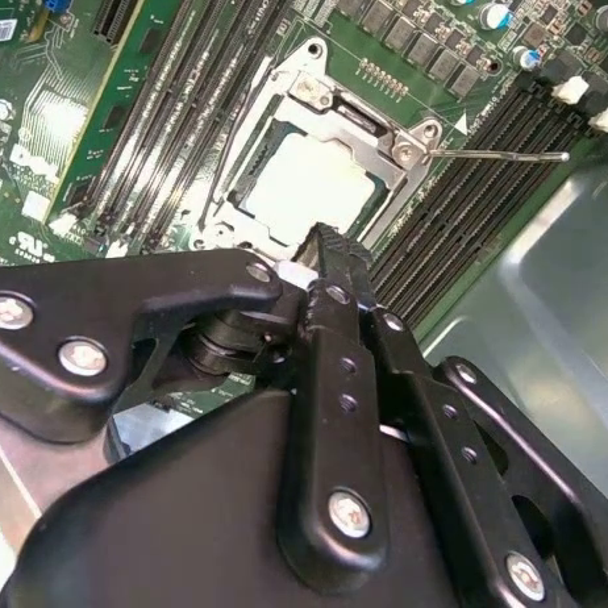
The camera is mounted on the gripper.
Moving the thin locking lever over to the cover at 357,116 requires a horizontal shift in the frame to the left.
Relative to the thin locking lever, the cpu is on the left in the image.
